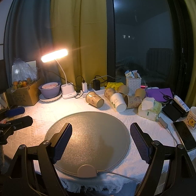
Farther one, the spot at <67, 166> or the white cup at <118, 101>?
white cup at <118, 101>

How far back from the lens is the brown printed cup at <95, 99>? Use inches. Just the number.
18.5

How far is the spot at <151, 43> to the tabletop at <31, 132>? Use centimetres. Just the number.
106.6

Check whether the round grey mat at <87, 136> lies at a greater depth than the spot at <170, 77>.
No

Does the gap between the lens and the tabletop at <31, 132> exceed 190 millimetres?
Yes

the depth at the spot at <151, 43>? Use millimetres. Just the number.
634

